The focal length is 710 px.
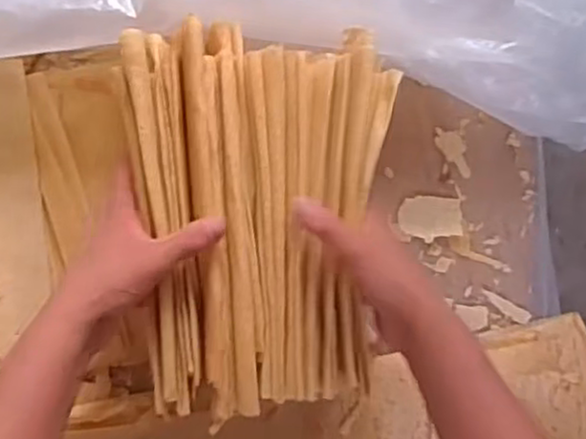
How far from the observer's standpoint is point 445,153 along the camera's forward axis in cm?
65.5

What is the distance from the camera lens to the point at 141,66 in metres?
0.503

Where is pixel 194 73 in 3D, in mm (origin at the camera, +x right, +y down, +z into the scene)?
(-72, -106, 518)

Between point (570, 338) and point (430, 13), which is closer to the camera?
point (430, 13)

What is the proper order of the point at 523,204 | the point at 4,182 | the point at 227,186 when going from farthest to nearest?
the point at 523,204
the point at 4,182
the point at 227,186

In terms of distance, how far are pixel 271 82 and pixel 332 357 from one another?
21.4 centimetres

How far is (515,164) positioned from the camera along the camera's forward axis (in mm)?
664

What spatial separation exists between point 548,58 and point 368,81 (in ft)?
0.521

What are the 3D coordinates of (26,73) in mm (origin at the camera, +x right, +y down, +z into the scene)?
(-225, -123, 603)

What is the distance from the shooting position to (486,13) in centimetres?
55.5

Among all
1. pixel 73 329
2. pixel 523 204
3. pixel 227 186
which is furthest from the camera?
pixel 523 204

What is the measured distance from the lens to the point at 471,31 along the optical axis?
0.562 m

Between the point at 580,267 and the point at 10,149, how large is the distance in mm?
953

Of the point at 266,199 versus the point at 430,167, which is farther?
the point at 430,167

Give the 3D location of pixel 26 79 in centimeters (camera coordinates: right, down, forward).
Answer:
(-22.4, -11.8, 60.0)

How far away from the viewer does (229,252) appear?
1.725 ft

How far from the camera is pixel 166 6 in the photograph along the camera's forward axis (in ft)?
1.765

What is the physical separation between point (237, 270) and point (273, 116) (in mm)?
116

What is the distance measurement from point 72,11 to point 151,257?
0.192 meters

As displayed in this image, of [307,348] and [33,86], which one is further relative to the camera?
[33,86]

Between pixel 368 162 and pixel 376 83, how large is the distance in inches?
2.41

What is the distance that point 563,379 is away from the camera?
2.216 ft

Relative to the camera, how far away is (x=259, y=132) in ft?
1.714
